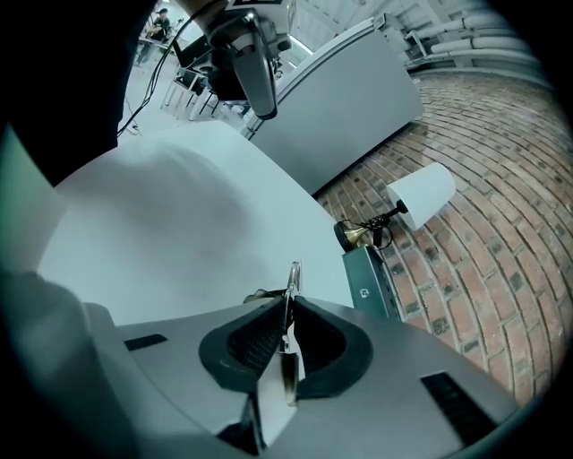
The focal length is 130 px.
Query: Estimate depth: the point at (191, 132). [cm] No need to be exact.
Result: about 19 cm
Query: I want to know how far the point at (279, 126) is from the camera. [cm] No need to be exact.
Result: about 57 cm
Query: Guess how far the point at (188, 258) is from the lens. [cm] No need to be exact.
Result: about 11 cm
